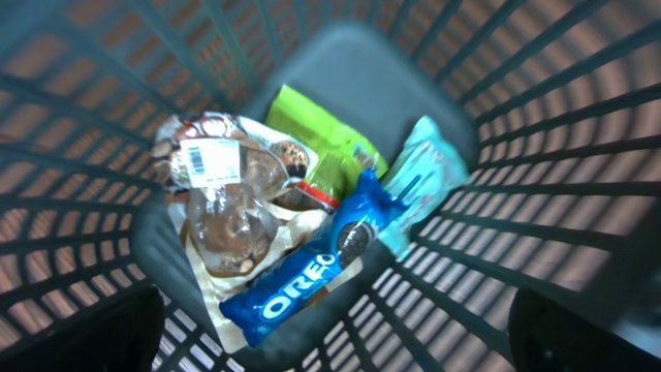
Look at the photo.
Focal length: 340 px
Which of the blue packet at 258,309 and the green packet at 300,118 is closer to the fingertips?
the blue packet
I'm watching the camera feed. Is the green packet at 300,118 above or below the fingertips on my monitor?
above
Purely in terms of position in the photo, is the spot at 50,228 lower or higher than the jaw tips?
higher
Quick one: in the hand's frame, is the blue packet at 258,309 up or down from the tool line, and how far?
down by 14.8 cm
